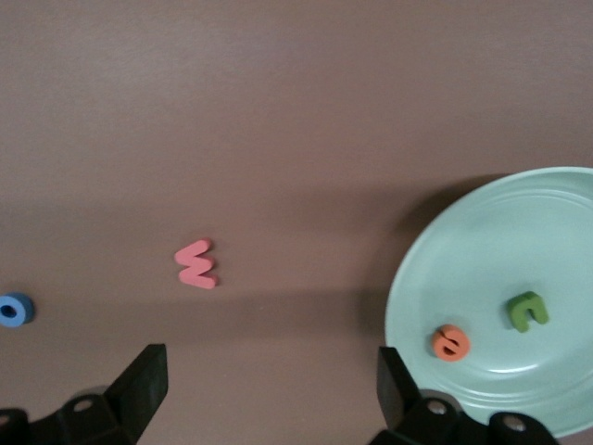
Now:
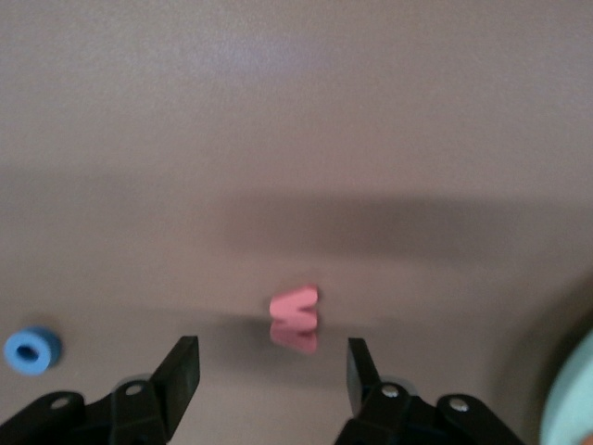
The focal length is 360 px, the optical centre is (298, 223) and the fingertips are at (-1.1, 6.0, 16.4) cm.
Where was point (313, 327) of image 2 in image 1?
[209, 269]
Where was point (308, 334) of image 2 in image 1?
[206, 274]
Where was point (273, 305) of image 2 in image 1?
[177, 254]
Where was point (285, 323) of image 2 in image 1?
[187, 267]
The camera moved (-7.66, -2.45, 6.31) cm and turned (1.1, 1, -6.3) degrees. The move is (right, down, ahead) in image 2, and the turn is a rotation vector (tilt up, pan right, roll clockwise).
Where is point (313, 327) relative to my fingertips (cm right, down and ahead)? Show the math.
Same point in image 1: (209, 269)
Lens distortion: small
With the camera's turn undone = (209, 269) rotated by (-1.1, -1, 6.3) degrees = (197, 266)
Shift in x = 197 - 313 = -116 px
Pixels from centre = 197 - 298 = -101 px
Depth = (focal length * move right - pixels from centre * move ahead) / shift = (360 * (-7.66) - (-101) * 6.31) / (-116) = (-2757.6 - (-637.31)) / (-116) = -2120.29 / (-116) = 18.3 cm
Right of the camera = (x - centre x) * depth / focal length = (313 - 298) * 18.3 / 360 = 0.8 cm
Down from the camera = (y - centre y) * depth / focal length = (327 - 223) * 18.3 / 360 = 5.3 cm
From the fingertips = (right, down, depth) - fingertips = (0.8, 5.3, 18.3) - (-1.1, 6.0, 16.4) = (1.9, -0.7, 1.9) cm
If I closed now, would that point be between the fingertips? no
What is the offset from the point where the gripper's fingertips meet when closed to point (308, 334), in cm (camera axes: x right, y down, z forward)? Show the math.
Same point in image 1: (206, 274)
Lens distortion: small
With the camera's turn undone = (206, 274) rotated by (-1.1, -1, 6.3) degrees = (194, 270)
Shift in x = 194 - 308 = -114 px
Pixels from centre = 194 - 298 = -104 px
Depth = (focal length * move right - pixels from centre * move ahead) / shift = (360 * (-7.66) - (-104) * 6.31) / (-114) = (-2757.6 - (-656.24)) / (-114) = -2101.36 / (-114) = 18.4 cm
Right of the camera = (x - centre x) * depth / focal length = (308 - 298) * 18.4 / 360 = 0.5 cm
Down from the camera = (y - centre y) * depth / focal length = (334 - 223) * 18.4 / 360 = 5.7 cm
From the fingertips = (right, down, depth) - fingertips = (0.5, 5.7, 18.4) - (-1.1, 6.0, 16.4) = (1.6, -0.3, 2.0) cm
If I closed now, would that point be between the fingertips? no
